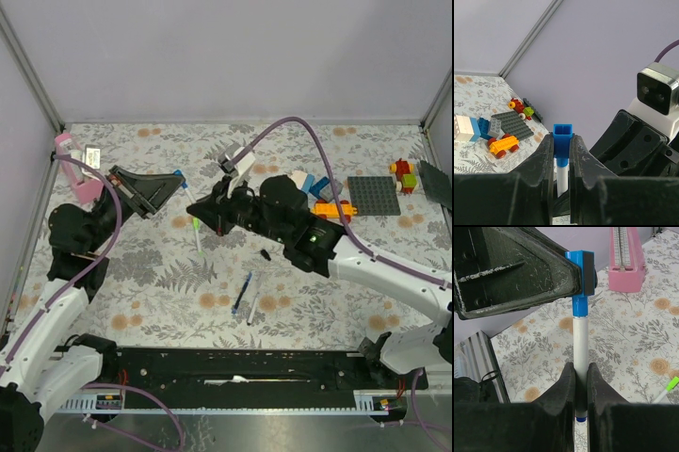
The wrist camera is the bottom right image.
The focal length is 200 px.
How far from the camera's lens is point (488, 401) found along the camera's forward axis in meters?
0.52

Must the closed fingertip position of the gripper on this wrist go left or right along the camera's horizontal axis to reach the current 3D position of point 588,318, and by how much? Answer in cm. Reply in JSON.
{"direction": "right", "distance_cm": 5.2}

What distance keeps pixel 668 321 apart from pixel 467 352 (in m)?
0.59

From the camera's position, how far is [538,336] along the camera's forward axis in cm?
59.6

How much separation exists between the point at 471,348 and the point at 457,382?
276mm

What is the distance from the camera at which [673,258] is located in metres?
0.59

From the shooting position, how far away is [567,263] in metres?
0.10

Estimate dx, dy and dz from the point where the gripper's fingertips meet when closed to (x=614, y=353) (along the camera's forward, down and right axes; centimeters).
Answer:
(33.1, 1.4, 10.5)

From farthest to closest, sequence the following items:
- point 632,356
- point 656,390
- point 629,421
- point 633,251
1. point 633,251
2. point 632,356
3. point 656,390
4. point 629,421

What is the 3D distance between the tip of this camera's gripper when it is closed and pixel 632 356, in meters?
0.34

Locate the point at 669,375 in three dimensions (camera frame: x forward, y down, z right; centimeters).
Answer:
(40.8, 7.4, 21.7)

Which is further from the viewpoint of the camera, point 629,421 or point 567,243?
point 567,243

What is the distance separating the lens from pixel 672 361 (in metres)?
0.42

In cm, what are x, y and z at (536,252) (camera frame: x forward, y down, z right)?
(10.9, -4.6, -1.6)

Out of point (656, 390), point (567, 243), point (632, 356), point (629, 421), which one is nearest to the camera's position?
point (629, 421)

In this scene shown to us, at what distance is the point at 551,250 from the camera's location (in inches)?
4.37

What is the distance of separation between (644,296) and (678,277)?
11.3 cm

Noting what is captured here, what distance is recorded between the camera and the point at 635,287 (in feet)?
1.82

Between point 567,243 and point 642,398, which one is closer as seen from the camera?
point 642,398

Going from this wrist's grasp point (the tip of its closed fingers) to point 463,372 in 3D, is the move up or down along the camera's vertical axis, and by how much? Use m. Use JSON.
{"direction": "down", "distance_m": 0.078}

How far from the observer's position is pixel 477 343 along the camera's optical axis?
0.67m

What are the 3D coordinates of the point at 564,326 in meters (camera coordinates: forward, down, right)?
(0.582, -0.035, -0.003)

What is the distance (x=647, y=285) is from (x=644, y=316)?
11.4 centimetres

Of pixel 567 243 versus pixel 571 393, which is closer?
pixel 571 393

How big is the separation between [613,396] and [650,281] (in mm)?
570

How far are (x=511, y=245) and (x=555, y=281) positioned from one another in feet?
0.12

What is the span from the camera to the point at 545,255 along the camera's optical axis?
0.350 feet
